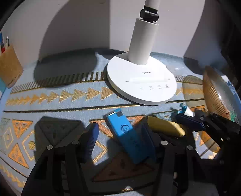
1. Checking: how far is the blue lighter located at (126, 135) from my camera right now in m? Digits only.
0.112
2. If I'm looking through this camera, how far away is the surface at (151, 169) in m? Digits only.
0.097
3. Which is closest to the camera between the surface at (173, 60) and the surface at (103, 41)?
surface at (103, 41)
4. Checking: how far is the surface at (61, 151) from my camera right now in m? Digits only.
0.062
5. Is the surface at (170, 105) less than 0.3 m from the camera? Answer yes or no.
Yes
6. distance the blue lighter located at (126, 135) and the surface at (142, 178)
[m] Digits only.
0.067
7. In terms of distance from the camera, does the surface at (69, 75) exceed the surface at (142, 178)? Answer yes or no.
Yes
